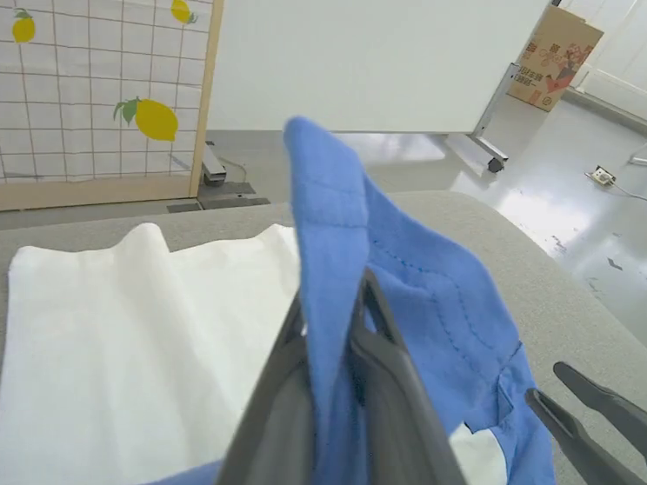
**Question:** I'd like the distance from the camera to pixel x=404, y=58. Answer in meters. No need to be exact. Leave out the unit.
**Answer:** 1.3

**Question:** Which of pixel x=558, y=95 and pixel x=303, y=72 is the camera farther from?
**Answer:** pixel x=558, y=95

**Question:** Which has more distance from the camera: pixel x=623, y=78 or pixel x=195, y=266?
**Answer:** pixel x=623, y=78

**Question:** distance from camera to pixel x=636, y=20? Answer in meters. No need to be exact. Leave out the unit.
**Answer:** 2.8

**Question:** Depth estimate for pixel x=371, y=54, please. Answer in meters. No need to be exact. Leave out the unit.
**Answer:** 1.2

